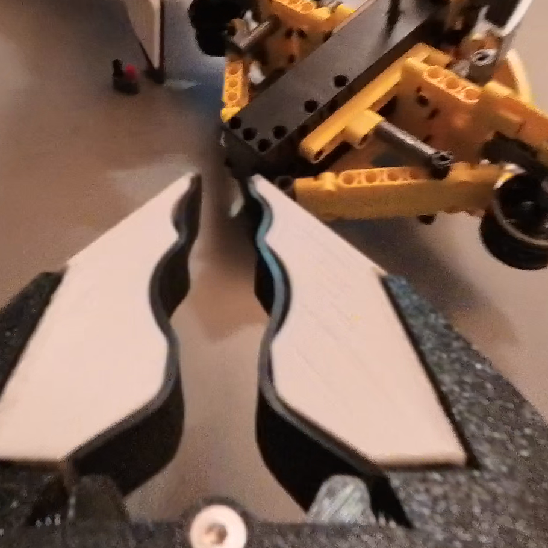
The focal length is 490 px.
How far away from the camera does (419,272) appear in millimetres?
227

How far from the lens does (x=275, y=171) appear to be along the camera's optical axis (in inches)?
7.32

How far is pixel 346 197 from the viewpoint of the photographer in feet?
0.617

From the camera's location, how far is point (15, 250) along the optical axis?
0.198 meters

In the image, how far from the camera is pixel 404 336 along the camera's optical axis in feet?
0.280

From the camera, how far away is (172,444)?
8.0 cm

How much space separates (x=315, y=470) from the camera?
0.076 m

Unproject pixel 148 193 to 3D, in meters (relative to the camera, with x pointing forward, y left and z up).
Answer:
(0.225, 0.060, 0.040)

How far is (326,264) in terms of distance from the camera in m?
0.100

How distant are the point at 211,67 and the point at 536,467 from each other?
0.880ft

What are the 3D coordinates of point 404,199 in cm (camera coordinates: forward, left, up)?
(18.9, -4.9, 3.0)

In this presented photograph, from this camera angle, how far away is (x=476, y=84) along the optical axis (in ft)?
0.619

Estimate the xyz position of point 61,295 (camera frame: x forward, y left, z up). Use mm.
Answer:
(87, 39, -3)
